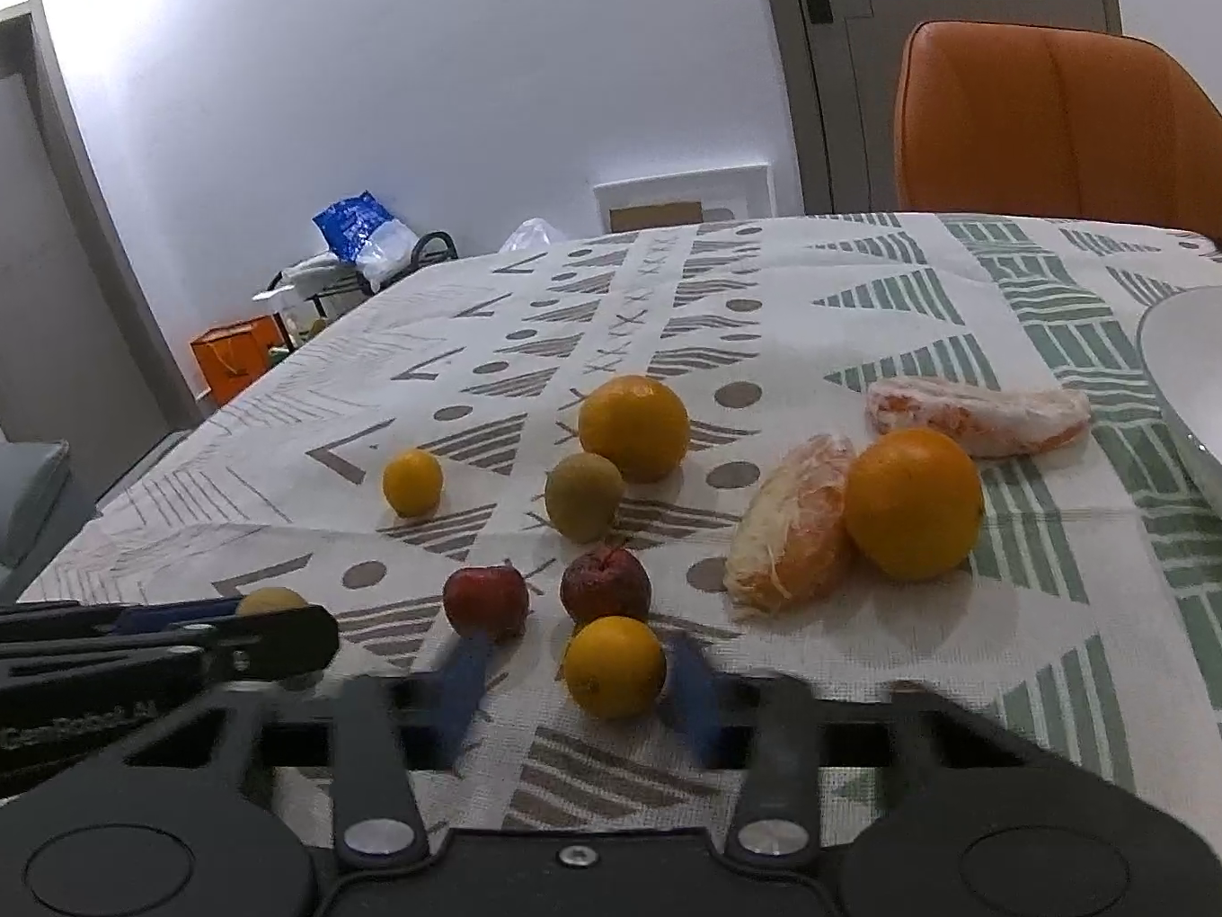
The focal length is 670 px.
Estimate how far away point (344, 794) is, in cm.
6.3
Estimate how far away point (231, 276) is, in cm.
222.6
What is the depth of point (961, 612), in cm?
15.6
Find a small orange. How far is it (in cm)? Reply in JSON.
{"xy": [615, 665], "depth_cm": 15.4}
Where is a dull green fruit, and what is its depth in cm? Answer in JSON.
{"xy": [584, 497], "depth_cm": 21.3}
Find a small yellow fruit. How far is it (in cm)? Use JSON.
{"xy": [413, 481], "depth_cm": 25.3}
